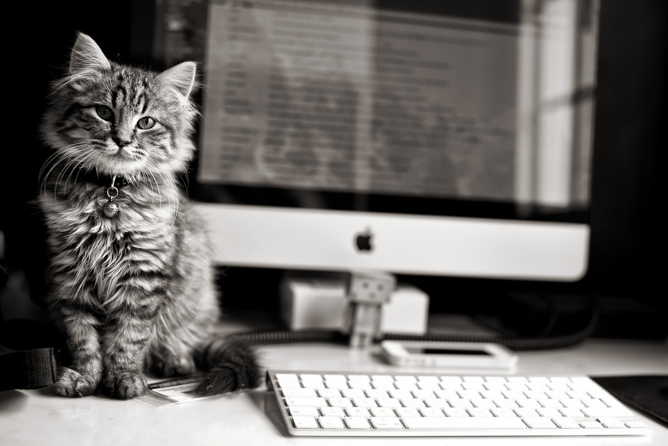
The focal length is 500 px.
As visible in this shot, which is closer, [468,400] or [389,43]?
[468,400]

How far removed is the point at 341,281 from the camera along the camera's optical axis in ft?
3.45

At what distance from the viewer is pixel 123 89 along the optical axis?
25.4 inches

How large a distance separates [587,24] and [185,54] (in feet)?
2.58

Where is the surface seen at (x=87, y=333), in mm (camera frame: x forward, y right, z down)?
(645, -317, 143)

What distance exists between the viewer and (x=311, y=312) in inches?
36.6

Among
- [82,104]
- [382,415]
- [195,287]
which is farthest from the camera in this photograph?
[195,287]

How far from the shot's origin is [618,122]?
1.30 metres

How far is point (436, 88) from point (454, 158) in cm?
14

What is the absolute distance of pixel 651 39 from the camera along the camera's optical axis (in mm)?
1302

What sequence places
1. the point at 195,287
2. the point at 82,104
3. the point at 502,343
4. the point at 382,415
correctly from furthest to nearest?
1. the point at 502,343
2. the point at 195,287
3. the point at 82,104
4. the point at 382,415

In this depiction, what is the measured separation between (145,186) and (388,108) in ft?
1.54

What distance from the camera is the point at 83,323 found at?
65 centimetres

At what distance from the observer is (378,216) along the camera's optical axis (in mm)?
935

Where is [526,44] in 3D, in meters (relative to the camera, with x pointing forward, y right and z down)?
(0.98, 0.38, -0.35)

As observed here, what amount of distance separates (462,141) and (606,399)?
20.2 inches

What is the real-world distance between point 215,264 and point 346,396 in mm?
407

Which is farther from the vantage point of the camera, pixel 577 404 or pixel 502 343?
pixel 502 343

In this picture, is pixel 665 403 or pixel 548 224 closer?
pixel 665 403

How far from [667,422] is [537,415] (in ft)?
0.59

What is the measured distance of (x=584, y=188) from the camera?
101 centimetres

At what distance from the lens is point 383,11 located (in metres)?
0.93

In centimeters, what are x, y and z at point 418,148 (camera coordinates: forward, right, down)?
(95, 16, -14)
